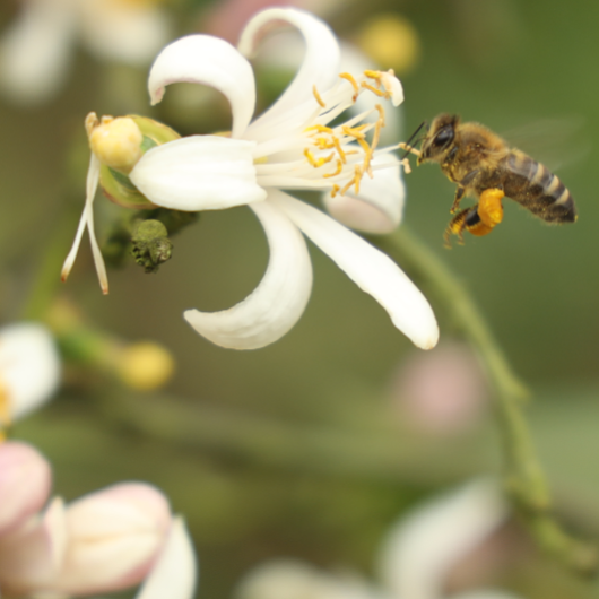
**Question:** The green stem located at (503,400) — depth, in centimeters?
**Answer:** Approximately 15.5 cm

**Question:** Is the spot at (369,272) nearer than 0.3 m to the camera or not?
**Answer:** Yep

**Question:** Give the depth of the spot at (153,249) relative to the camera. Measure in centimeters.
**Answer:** Approximately 13.7 cm

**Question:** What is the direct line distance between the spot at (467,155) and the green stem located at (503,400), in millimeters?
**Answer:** Approximately 32 mm

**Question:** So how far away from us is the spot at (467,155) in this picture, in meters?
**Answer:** Approximately 0.178 m

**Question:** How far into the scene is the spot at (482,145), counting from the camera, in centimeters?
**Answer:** Approximately 17.9 cm

